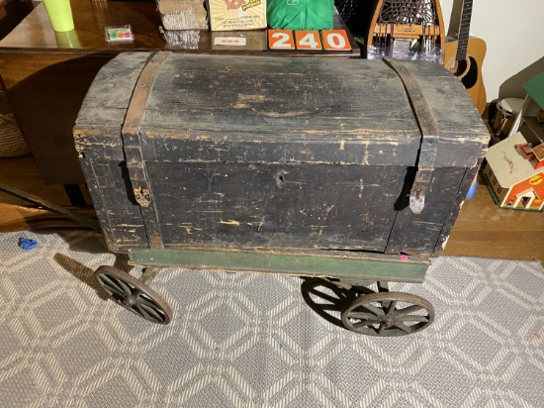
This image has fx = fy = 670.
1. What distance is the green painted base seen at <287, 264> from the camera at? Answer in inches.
About 72 in.
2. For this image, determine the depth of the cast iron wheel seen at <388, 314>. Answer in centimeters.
Around 187 cm.
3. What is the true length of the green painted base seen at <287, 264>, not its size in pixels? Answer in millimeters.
I'd say 801 mm.
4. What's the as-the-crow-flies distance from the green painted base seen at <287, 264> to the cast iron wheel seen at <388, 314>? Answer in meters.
approx 0.32 m
